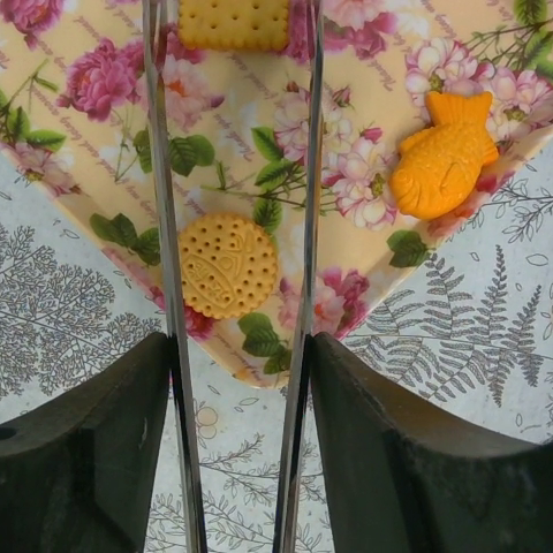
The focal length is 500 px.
**Question:** A tool is carried from the orange fish pastry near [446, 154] straight over to the round yellow biscuit near [228, 258]. Does it head left or right in the picture?
**Answer:** left

**Question:** From the camera's view, would pushing the orange fish pastry on its left side make it slide toward the round yellow biscuit near [228, 258]?
**Answer:** no

**Question:** With y measured upward from the image's bottom edge, which of the round yellow biscuit near [228, 258] or the orange fish pastry comes first when sorting by y ascending?
**Answer:** the round yellow biscuit

**Question:** With scissors working up from the picture's bottom, which of the round yellow biscuit near [228, 258] or the orange fish pastry do they reach first?
**Answer:** the round yellow biscuit

**Question:** For a person standing where the camera is and facing the same way, which hand, right or left, is farther from the floral tray near [31, 62]?
**Answer:** right

